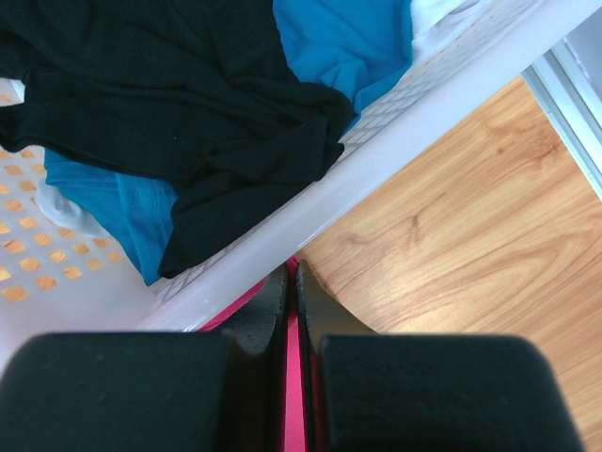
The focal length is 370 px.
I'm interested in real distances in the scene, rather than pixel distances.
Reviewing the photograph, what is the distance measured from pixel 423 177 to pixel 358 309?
0.090 meters

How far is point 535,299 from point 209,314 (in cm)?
20.3

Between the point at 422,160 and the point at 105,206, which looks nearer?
the point at 105,206

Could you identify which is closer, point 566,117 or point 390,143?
point 390,143

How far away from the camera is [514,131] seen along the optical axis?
22.0cm

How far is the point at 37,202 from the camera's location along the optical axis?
173mm

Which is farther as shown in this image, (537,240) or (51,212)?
(537,240)

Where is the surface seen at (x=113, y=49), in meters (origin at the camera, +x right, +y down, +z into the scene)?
(-0.080, -0.076, 0.157)

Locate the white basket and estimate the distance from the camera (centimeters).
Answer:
(423, 113), 12.3 centimeters

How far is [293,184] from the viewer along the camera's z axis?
0.446ft

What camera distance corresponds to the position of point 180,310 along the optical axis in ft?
0.404

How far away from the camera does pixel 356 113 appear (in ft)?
0.577

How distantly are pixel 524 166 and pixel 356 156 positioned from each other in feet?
0.502

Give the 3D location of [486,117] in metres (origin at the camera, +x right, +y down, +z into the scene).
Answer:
(0.116, -0.065, 0.221)

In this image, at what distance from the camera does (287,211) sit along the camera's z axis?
12.5cm

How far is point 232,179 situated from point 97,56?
0.082 metres

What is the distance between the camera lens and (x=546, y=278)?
0.726 feet

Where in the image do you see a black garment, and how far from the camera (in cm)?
(188, 94), 16.8 cm

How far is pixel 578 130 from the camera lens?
222mm
